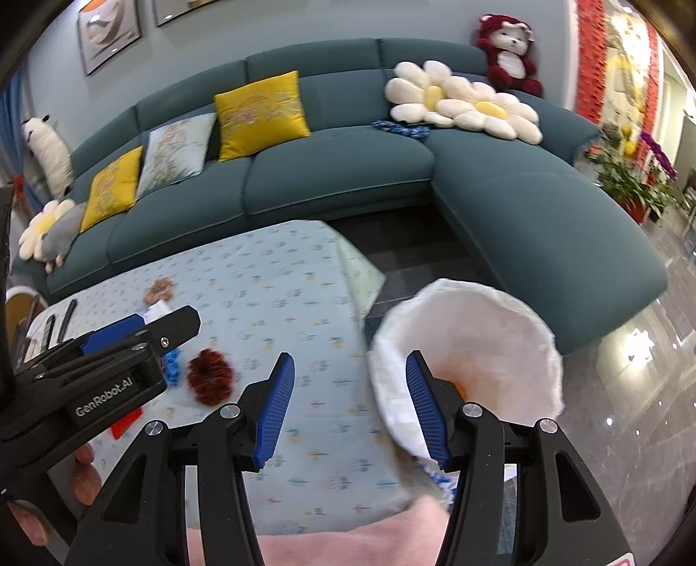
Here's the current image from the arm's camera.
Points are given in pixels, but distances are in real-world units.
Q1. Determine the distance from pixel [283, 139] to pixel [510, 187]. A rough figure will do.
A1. 36 inches

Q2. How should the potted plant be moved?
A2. Hold it by the pot and keep it upright, without squeezing the leaves or flowers.

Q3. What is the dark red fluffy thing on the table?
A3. A scrunchie, by the look of it

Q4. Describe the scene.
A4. A black gripper with blue pads reaches over a table with a light patterned cloth in a living room. Several small items lie on the cloth, and a bin with a white liner stands beside the table. Behind them is a long curved sofa with cushions and plush toys.

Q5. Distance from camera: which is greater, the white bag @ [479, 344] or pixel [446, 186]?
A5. Pixel [446, 186]

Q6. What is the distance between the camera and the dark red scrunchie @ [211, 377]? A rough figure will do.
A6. 12 inches

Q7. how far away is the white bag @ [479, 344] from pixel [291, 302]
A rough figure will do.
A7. 13 inches

